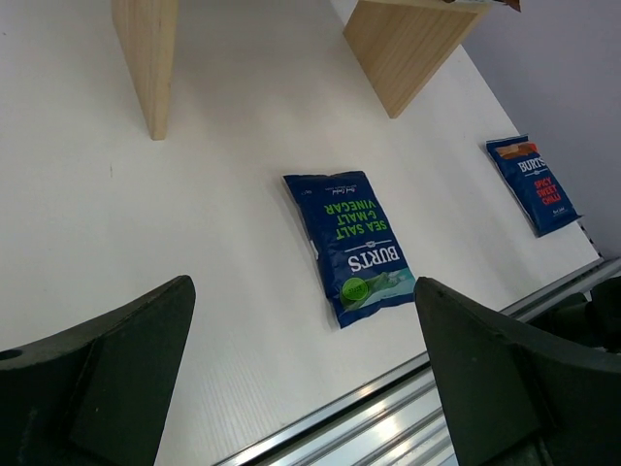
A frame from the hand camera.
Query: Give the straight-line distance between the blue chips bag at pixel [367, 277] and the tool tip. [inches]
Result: 12.1 inches from the fingertips.
